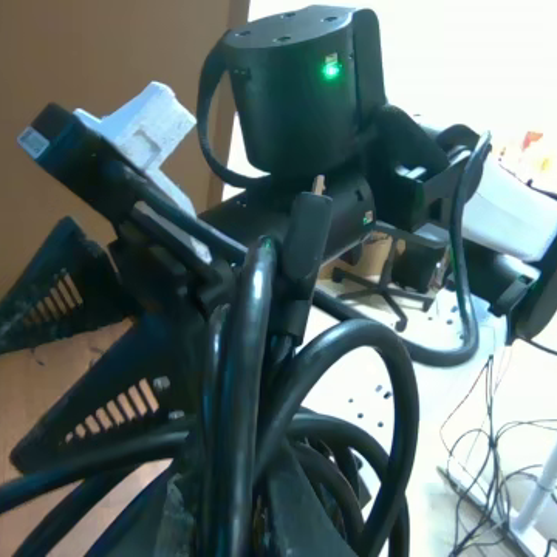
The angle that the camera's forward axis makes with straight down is 63 deg.
